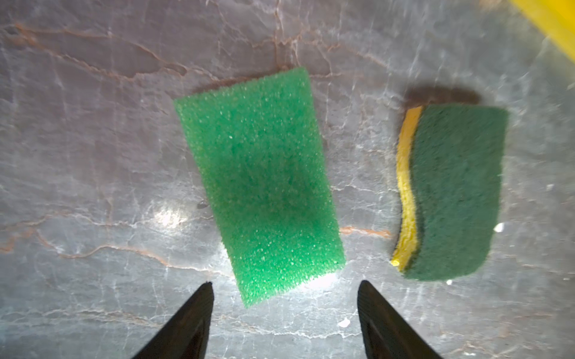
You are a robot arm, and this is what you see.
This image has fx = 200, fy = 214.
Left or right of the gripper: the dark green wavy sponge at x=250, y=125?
left
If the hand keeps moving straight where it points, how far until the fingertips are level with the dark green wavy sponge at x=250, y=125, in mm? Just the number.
40
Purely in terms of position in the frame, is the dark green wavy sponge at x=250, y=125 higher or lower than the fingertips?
higher
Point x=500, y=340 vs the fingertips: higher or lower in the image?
lower
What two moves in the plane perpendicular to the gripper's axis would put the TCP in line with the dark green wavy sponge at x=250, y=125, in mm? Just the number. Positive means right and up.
[-18, 64]
